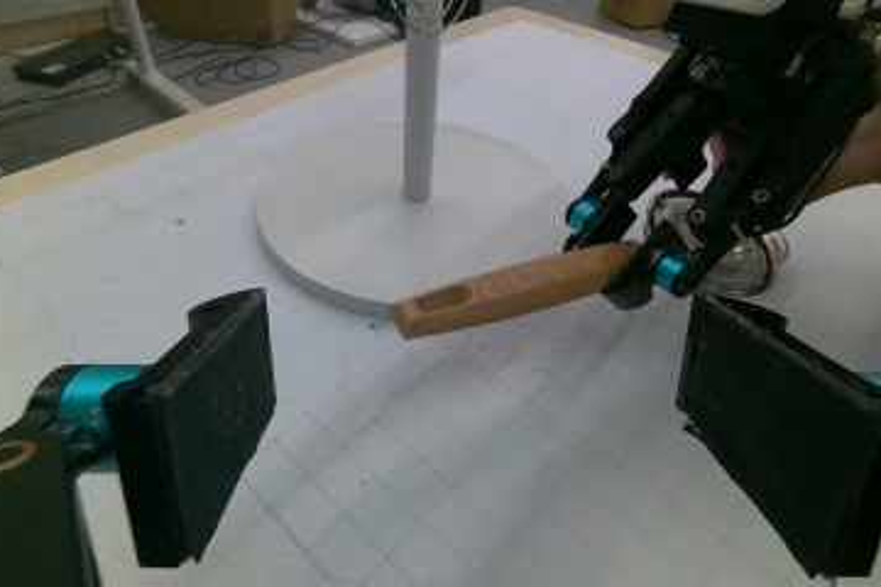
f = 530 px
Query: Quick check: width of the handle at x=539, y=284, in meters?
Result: 0.019 m
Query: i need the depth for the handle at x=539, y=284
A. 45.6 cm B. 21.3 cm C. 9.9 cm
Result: B. 21.3 cm
